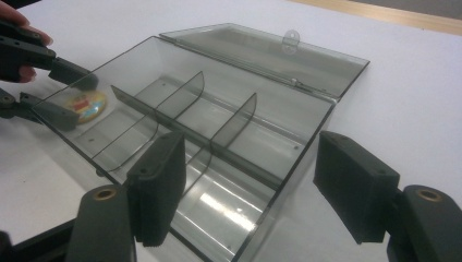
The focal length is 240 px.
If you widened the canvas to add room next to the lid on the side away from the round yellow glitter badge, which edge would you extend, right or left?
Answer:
Right
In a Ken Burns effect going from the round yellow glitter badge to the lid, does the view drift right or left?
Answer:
Right
